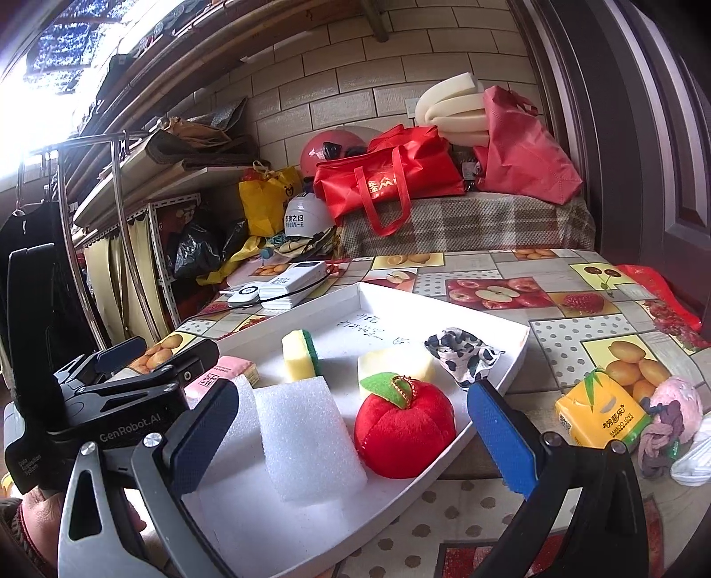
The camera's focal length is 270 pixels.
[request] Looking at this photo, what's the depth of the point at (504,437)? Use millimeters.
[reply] 75 mm.
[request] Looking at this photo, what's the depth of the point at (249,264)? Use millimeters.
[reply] 962 mm.
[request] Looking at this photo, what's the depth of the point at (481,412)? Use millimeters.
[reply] 95 mm.
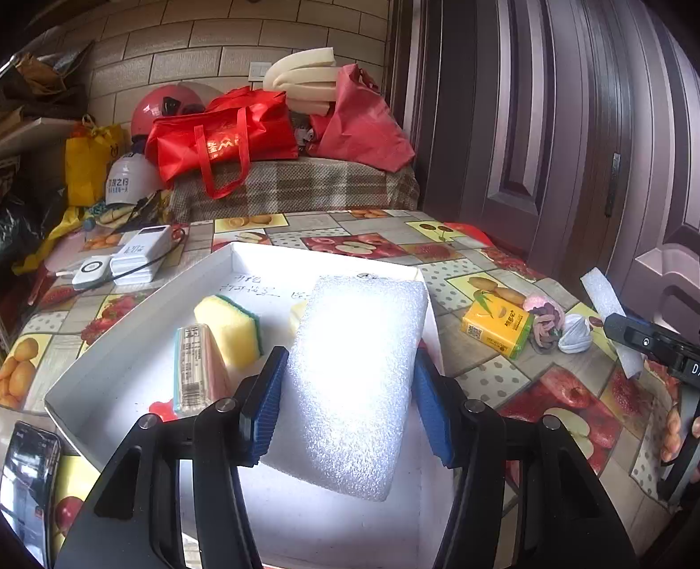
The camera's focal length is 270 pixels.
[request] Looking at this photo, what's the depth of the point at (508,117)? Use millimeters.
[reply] 658 mm.
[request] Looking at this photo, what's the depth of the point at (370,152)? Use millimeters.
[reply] 709 mm.
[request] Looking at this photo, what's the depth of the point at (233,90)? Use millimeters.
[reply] 592 mm.
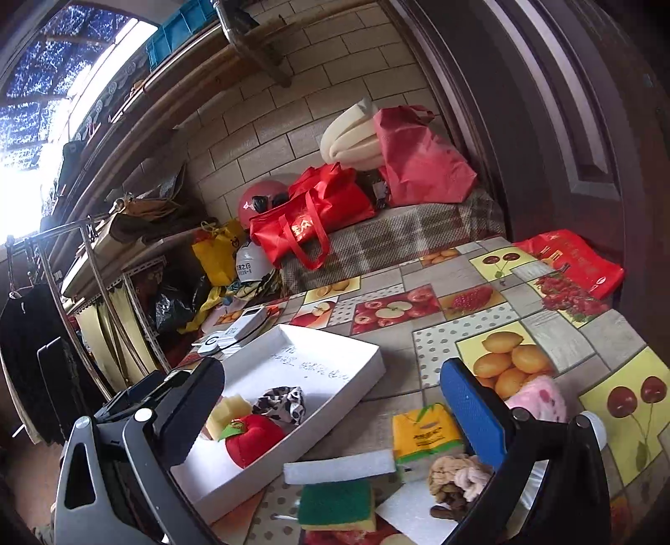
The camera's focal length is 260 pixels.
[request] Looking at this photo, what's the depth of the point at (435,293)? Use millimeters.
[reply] 453 mm.
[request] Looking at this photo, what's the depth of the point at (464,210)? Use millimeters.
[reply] 629 mm.
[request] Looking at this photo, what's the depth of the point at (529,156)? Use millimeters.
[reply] 532 mm.
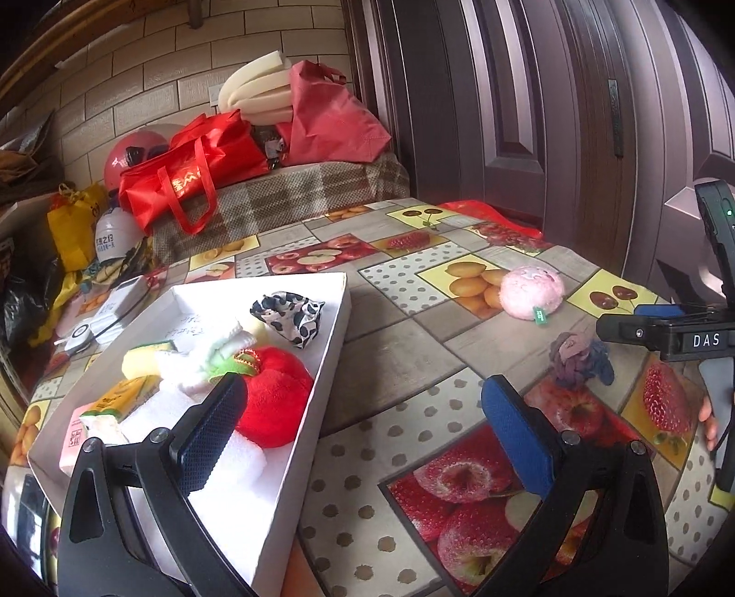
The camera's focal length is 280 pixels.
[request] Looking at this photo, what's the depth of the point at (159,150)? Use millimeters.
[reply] 576 mm.
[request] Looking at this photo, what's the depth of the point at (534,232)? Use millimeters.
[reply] 634 mm.
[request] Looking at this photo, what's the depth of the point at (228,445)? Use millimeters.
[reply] 122 mm.
